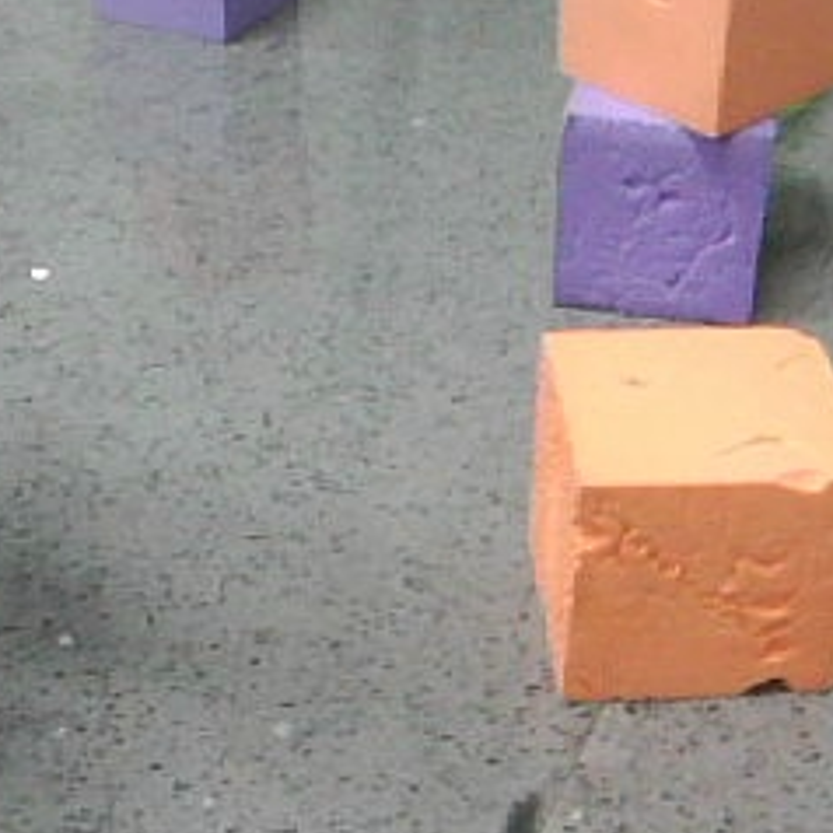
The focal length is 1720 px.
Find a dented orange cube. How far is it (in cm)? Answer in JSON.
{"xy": [712, 481], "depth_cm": 34.5}
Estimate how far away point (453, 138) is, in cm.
60.1
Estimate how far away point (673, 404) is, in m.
0.365
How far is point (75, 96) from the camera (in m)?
0.620
